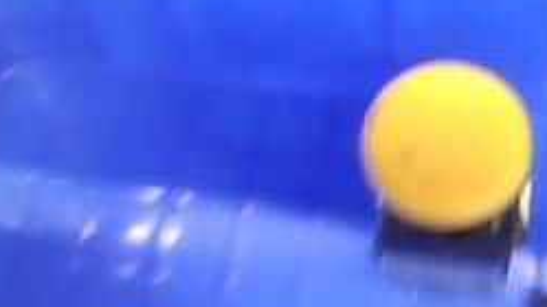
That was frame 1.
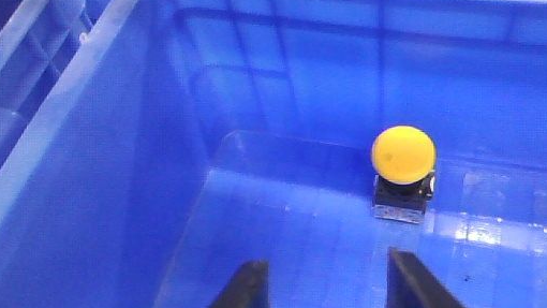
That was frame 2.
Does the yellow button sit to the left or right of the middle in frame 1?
Right
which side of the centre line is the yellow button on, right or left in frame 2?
Right
